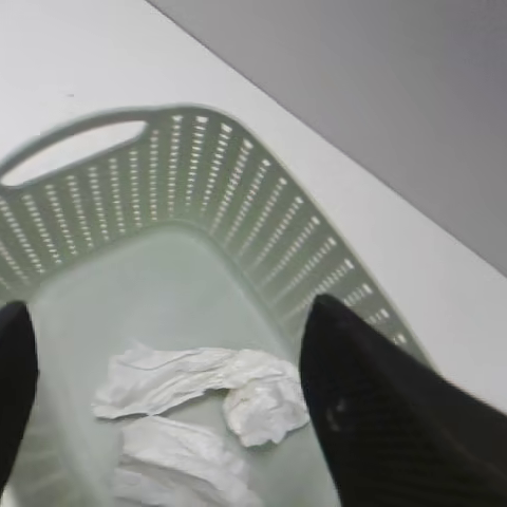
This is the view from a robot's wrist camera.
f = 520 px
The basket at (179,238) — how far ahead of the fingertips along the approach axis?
around 5.8 in
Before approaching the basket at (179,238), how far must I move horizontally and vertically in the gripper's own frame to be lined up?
0.2 in to the right, then 1.6 in down
